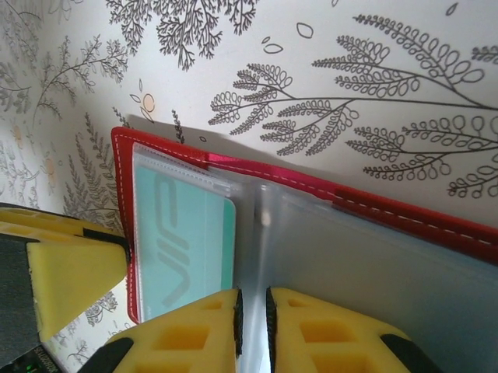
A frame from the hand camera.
<question>From which side should air be blown at the wallet seen at 412,267 to move it toward the photo's middle, right or left?</question>
<answer>right</answer>
<question>If the camera were focused on the wallet seen at 412,267, would switching to the teal credit card seen at 184,221 mean focusing farther away?</question>
<answer>yes</answer>
<question>Which fits the blank to make this false, closer to or farther from: 'the wallet seen at 412,267 is ___ the camera than the teal credit card seen at 184,221'?</question>
<answer>farther from</answer>
<question>Using only one horizontal arrow key, which one, left or right, walks a crosshair from the wallet seen at 412,267 onto the teal credit card seen at 184,221?</question>
<answer>left</answer>
